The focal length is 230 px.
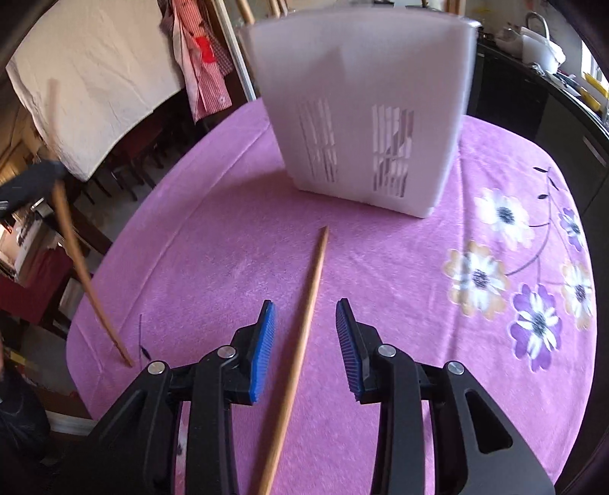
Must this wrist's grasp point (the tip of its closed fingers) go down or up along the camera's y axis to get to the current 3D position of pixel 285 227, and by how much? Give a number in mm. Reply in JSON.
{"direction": "up", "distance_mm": 57}

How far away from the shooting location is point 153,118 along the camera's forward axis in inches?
49.61

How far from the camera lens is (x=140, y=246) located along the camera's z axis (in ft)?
0.770

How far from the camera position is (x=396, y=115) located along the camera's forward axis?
0.112 metres

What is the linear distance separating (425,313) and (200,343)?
0.166 meters

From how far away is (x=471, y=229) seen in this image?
0.163 metres

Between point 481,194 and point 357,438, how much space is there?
236 mm

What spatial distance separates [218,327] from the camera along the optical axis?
0.164 metres

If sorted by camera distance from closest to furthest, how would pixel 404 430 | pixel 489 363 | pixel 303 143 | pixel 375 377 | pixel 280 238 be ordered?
1. pixel 404 430
2. pixel 375 377
3. pixel 489 363
4. pixel 303 143
5. pixel 280 238

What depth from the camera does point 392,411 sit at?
0.049 metres

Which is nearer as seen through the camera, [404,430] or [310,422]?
[404,430]

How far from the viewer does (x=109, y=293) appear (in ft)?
0.681

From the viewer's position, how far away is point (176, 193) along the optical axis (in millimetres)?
273

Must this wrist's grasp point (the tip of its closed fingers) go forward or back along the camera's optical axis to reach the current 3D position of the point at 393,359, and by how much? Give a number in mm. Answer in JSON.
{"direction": "back", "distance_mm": 59}

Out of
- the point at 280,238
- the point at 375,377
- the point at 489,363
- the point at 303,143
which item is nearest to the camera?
the point at 375,377

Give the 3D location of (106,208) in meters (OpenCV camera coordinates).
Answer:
(-2.031, -0.439, 1.762)

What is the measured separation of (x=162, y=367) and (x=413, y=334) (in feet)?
0.462

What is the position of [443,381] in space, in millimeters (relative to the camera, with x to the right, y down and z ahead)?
(49, 45, 61)

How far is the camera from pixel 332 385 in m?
0.128

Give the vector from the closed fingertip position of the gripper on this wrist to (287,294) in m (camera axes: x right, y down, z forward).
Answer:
(-0.012, -0.005, 0.039)

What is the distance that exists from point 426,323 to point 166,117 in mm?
2067

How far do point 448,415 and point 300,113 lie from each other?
0.179m

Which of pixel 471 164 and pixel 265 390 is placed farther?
pixel 471 164

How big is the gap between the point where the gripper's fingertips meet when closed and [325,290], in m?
0.039

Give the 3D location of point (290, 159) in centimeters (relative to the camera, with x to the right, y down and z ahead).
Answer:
(-1.0, -7.8, 19.0)

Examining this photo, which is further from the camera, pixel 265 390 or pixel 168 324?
pixel 168 324

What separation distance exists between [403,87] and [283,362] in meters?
0.180
